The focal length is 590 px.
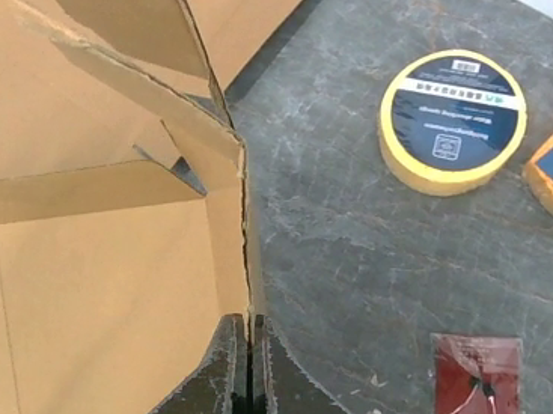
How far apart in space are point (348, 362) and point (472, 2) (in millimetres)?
325

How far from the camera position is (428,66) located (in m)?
0.473

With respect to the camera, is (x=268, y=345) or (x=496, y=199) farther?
(x=496, y=199)

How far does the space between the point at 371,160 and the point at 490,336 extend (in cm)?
17.0

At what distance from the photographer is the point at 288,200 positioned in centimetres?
50.0

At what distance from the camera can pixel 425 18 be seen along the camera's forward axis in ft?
1.731

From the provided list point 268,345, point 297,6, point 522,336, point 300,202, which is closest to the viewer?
point 268,345

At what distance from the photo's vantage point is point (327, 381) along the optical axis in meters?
0.455

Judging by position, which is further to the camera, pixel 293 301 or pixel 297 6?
pixel 297 6

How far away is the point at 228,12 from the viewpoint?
0.555 m

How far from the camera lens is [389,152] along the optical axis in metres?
0.464

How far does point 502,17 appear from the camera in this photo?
1.701ft

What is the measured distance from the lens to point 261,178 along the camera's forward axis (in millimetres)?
509

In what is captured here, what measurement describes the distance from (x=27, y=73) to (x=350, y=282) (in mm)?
366

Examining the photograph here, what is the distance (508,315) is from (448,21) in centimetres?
25.5

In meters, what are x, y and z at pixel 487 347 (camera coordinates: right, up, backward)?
(0.160, -0.107, -0.443)

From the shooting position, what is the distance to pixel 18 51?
57.7 cm

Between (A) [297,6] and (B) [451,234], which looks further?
(A) [297,6]

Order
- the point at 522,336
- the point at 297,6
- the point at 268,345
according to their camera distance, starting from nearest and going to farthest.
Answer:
the point at 268,345 < the point at 522,336 < the point at 297,6

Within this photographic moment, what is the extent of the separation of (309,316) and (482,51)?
26.7 cm

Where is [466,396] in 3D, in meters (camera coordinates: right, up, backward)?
(0.143, -0.143, -0.435)

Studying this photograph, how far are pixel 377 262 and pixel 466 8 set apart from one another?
236mm

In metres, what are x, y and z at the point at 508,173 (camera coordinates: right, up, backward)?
(0.186, 0.026, -0.481)
